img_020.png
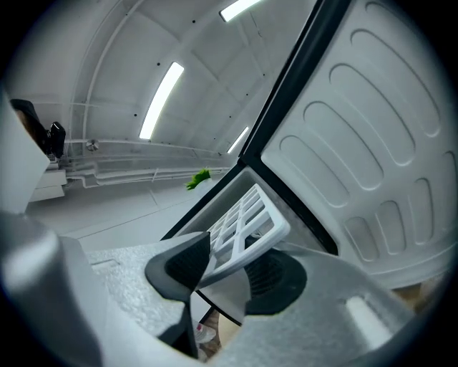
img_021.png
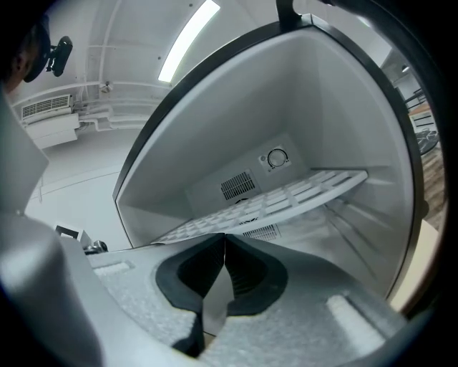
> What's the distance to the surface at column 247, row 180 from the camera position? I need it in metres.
About 0.27 m
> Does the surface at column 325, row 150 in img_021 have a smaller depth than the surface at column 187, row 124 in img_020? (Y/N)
Y
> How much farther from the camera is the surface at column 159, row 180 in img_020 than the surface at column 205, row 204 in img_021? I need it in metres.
2.38 m
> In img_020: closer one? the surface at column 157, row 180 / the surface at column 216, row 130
The surface at column 157, row 180
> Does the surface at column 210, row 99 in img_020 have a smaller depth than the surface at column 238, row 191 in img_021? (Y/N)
N
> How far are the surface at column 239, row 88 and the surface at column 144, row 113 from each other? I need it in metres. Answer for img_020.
About 3.14 m
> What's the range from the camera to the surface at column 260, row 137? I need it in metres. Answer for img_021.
About 0.20 m
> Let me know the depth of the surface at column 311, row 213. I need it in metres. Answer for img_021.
About 0.21 m
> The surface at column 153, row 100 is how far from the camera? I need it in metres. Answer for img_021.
About 1.60 m
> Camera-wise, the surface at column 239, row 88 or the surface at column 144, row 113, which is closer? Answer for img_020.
The surface at column 144, row 113
